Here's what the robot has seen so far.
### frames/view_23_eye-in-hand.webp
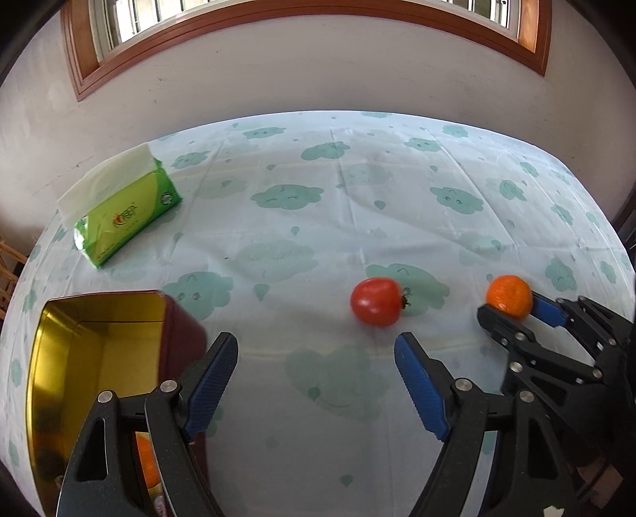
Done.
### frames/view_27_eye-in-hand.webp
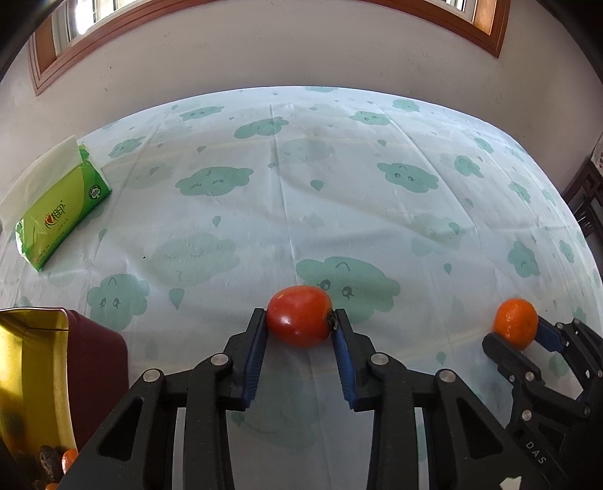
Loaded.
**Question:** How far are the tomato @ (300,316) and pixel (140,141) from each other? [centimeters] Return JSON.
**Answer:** {"answer_cm": 32.0}

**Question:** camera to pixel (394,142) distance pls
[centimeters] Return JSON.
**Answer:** {"answer_cm": 23.8}

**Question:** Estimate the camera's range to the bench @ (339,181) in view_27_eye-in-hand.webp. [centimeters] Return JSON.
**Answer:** {"answer_cm": 19.1}

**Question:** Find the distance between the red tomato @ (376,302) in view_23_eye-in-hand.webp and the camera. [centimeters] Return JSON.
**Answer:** {"answer_cm": 14.3}

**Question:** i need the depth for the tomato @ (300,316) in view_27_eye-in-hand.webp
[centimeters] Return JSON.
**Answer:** {"answer_cm": 10.2}

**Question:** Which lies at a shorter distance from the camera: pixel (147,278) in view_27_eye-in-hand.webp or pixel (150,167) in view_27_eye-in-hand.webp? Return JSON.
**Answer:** {"answer": "pixel (147,278) in view_27_eye-in-hand.webp"}

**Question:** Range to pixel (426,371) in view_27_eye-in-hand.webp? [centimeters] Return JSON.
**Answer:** {"answer_cm": 11.2}

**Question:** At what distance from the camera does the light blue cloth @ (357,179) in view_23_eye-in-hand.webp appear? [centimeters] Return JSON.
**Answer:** {"answer_cm": 25.1}

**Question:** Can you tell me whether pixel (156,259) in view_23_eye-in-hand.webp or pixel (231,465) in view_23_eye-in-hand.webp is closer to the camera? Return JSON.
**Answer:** {"answer": "pixel (231,465) in view_23_eye-in-hand.webp"}

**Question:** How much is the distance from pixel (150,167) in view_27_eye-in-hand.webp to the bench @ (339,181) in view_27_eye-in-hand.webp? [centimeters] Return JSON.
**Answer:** {"answer_cm": 20.2}

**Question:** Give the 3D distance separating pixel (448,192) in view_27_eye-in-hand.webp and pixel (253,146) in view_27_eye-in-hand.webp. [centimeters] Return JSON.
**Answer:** {"answer_cm": 20.7}

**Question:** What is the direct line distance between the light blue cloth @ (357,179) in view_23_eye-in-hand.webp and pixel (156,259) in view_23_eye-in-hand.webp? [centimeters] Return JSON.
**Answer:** {"answer_cm": 22.3}

